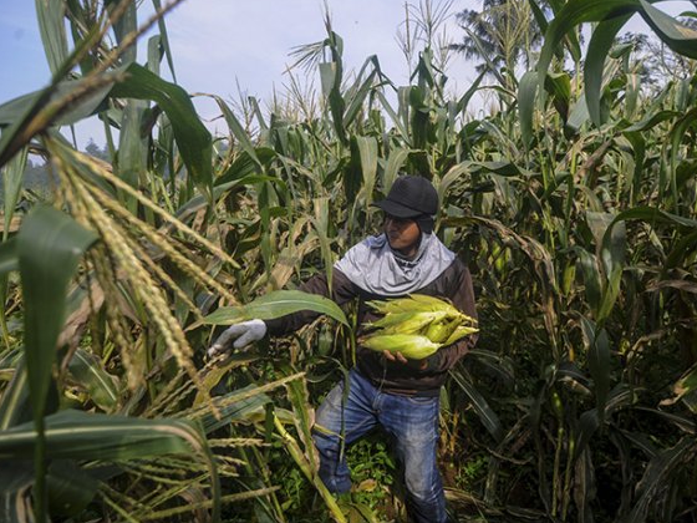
Operator: Say which is physically larger, the white glove or the black cap. Tell me briefly.
Robot: The black cap is physically larger.
Operator: ok so the black cap and the corn leaf at pixel (46,285), which one is further away from the camera in this shot
Tell me briefly.
Robot: That would be the black cap.
Operator: Does the man or the white glove sit farther from the camera? Tell me briefly.
Robot: Farther: the man
Operator: How wide should I open the fingers to get around the black cap, in m? Tell me briefly.
Robot: Close to 0.18 meters.
